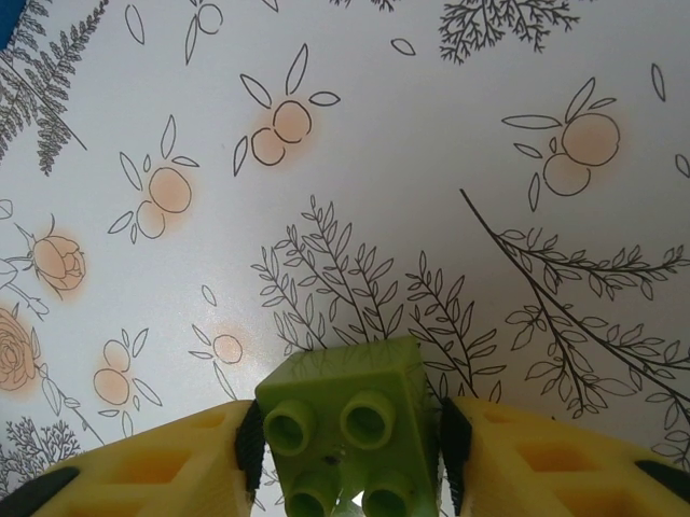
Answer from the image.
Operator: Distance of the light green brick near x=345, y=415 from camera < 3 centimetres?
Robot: No.
